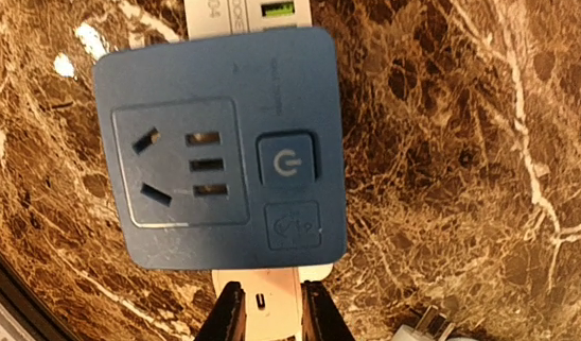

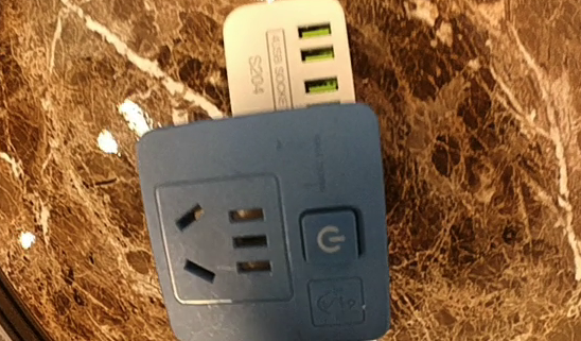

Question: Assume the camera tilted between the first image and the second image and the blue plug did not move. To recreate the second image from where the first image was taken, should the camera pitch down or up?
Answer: Up

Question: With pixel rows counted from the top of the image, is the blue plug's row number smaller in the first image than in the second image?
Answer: Yes

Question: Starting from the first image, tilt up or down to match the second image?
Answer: Up

